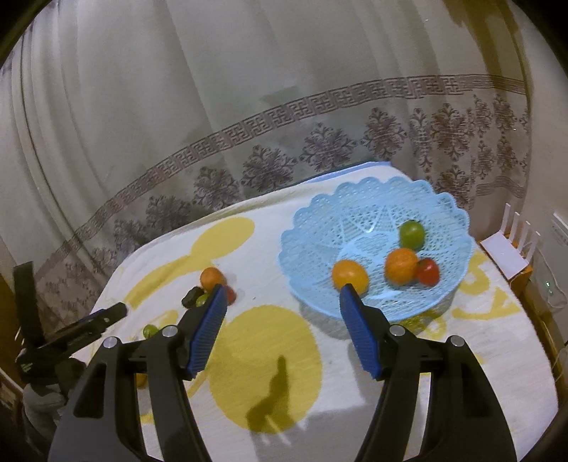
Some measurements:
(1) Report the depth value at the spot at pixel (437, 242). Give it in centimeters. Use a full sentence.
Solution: The spot at pixel (437, 242) has a depth from the camera of 20.4 centimeters.
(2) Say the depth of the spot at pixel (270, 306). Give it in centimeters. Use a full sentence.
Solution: Measured from the camera, the spot at pixel (270, 306) is 25.7 centimeters away.
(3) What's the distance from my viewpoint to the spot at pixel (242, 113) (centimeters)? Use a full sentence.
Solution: The z-distance from the camera to the spot at pixel (242, 113) is 43.1 centimeters.
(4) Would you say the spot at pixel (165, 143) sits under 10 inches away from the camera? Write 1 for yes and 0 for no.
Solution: 0
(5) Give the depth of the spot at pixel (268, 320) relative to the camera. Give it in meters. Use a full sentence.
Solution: The spot at pixel (268, 320) lies at roughly 0.241 meters from the camera.
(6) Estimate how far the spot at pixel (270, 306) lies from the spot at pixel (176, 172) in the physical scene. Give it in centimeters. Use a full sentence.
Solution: Measured point to point, the spot at pixel (176, 172) and the spot at pixel (270, 306) are 42.8 centimeters apart.
